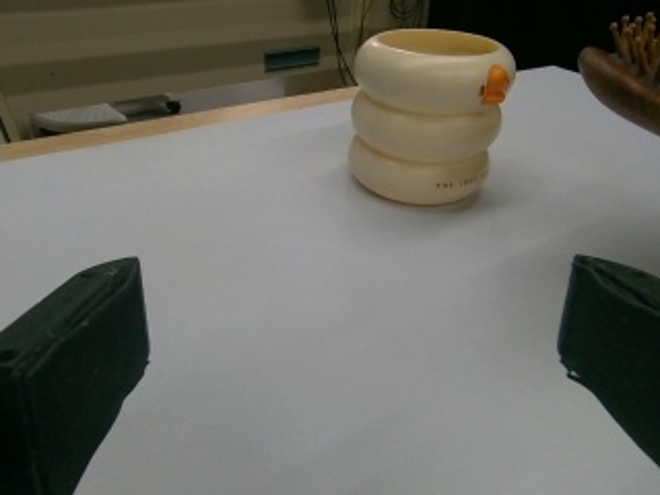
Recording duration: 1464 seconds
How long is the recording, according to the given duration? The recording is 1464 seconds long.
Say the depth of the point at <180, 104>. 201.3 centimetres
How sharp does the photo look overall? The photo looks slightly soft and grainy, without crisp fine detail.
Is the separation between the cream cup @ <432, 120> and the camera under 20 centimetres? no
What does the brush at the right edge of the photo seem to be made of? Dark brown wood
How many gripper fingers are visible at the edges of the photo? Two
